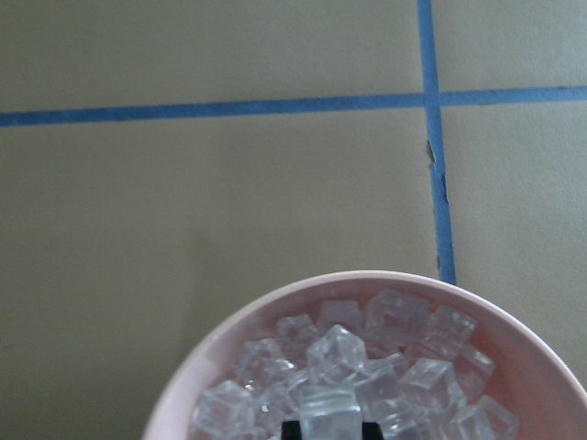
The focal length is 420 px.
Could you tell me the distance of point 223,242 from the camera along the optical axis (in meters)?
0.284

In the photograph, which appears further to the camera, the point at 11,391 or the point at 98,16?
the point at 98,16

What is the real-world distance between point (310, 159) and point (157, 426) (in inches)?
7.24

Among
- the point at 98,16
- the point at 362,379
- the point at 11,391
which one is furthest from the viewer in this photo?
the point at 98,16

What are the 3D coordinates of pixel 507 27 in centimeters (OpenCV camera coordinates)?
(15.0, -13.5, 29.9)

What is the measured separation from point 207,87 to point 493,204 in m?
0.212

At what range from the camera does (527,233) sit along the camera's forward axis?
0.281m

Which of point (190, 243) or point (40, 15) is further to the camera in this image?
point (40, 15)

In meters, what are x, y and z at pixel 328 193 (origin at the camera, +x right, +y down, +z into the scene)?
(0.023, -0.017, 0.287)

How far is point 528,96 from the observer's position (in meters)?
0.292

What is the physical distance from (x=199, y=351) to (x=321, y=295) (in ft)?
0.230

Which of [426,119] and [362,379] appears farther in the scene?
[426,119]

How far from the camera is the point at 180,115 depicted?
29.6 centimetres

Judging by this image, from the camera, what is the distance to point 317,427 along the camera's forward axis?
0.147 m

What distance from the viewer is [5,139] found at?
0.296 m

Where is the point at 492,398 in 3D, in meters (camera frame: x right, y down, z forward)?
(0.107, 0.098, 0.229)

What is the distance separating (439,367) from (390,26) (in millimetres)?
229

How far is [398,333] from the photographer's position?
0.214 metres

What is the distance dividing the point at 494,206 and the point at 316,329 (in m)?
0.149

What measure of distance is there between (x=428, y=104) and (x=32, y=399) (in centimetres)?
32.9

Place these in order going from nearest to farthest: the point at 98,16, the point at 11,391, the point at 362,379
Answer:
the point at 362,379
the point at 11,391
the point at 98,16

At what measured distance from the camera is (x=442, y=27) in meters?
0.300

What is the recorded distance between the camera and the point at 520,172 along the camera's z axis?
286mm
